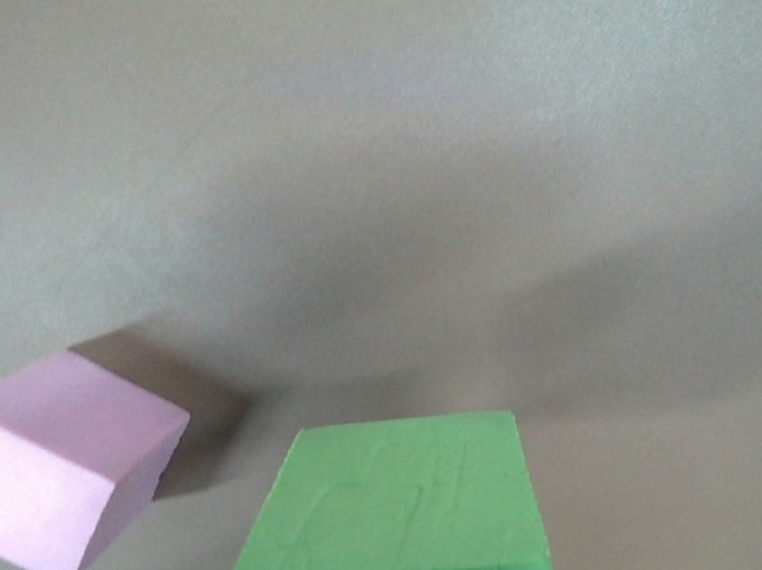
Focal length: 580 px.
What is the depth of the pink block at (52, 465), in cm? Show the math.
True span ≈ 8.3 cm
Edge pixels: (6, 560), (99, 368)
Span in the image = √((99 − 6)² + (560 − 368)²) = 213 px
Distance = focal length × true span ÷ span in the image = 580 × 8.3 ÷ 213 = 22.6 cm
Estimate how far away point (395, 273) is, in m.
0.237
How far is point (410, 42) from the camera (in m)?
0.205
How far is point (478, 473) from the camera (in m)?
0.131
